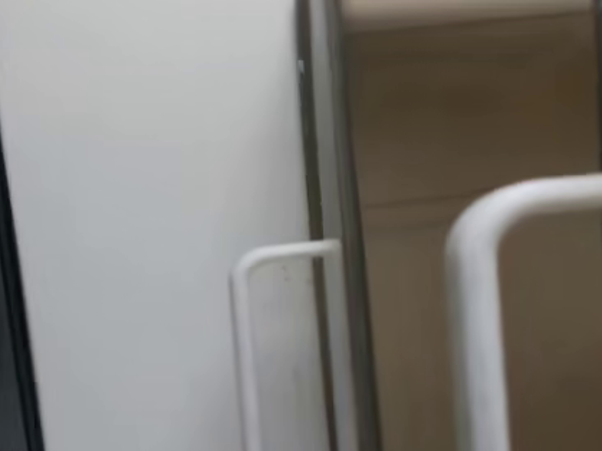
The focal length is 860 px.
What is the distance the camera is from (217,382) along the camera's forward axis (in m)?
0.33

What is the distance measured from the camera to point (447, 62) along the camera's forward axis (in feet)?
1.09

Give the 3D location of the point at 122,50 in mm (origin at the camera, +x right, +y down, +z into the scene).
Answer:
(-66, -65, 323)

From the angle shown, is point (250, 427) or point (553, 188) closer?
point (553, 188)

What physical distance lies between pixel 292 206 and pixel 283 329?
0.05m

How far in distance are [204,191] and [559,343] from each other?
0.15 metres

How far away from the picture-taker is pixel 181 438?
32.4 cm

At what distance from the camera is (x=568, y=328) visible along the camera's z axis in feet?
1.11

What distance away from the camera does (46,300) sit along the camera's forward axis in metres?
0.32

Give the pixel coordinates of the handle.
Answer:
(482, 332)

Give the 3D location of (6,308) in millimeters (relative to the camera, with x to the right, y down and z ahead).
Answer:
(-222, 62, 651)

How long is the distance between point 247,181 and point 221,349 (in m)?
0.06

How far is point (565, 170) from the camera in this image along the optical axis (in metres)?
0.34

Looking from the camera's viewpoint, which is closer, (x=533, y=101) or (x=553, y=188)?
(x=553, y=188)

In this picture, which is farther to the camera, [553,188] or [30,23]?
[30,23]

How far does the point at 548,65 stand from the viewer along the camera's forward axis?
339mm

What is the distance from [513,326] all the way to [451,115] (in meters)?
0.08

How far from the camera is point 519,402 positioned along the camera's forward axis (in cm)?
33.4
